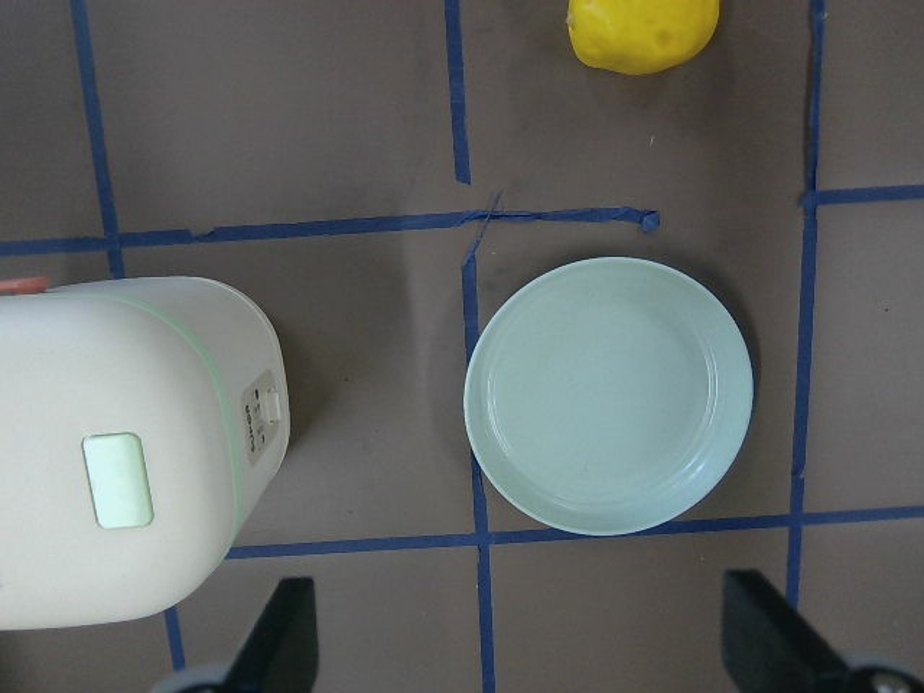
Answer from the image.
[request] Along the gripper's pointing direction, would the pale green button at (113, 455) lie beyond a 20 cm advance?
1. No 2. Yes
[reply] 1
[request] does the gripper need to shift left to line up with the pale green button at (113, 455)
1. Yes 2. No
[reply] 1
